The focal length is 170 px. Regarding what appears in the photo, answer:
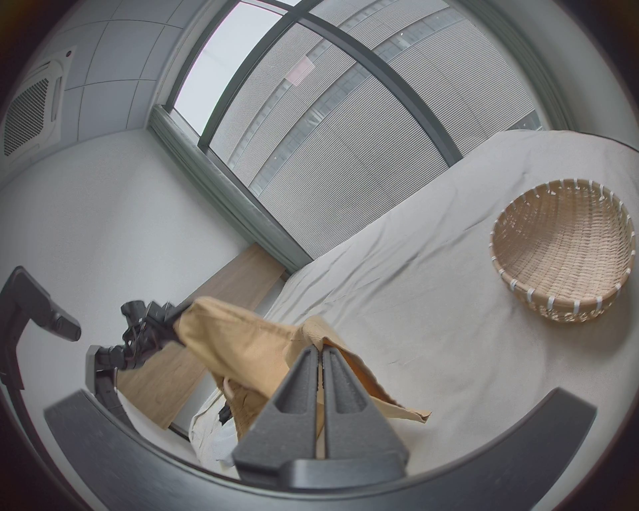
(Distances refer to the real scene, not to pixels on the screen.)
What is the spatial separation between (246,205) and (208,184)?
458 mm

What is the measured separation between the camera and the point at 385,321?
39.8 cm

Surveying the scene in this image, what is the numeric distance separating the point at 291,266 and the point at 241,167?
42.02 inches

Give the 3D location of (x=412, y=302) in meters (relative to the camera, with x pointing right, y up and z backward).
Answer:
(0.225, -0.113, -0.377)

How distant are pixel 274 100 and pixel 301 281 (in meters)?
1.458

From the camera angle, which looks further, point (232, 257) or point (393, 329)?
point (232, 257)

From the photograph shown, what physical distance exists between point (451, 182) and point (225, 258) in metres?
1.618

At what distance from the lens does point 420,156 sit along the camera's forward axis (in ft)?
3.245

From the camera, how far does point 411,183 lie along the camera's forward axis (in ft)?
3.605

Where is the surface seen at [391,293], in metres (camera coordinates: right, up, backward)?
(0.207, -0.105, -0.461)

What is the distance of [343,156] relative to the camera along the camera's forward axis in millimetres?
1158

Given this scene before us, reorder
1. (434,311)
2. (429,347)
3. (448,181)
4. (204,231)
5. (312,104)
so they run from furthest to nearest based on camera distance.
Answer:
(204,231)
(312,104)
(448,181)
(434,311)
(429,347)

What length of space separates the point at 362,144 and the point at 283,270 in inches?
49.55

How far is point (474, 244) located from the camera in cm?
33.9

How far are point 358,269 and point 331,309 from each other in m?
0.211

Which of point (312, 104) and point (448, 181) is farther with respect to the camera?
point (312, 104)

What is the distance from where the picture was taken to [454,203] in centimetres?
53.0

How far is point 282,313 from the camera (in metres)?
1.006

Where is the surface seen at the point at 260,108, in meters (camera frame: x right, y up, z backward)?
(-0.481, 1.216, -1.114)

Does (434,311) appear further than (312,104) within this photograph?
No

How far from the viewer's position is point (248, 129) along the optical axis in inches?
48.68

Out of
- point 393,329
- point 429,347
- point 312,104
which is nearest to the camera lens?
point 429,347

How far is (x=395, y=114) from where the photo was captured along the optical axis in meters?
0.903
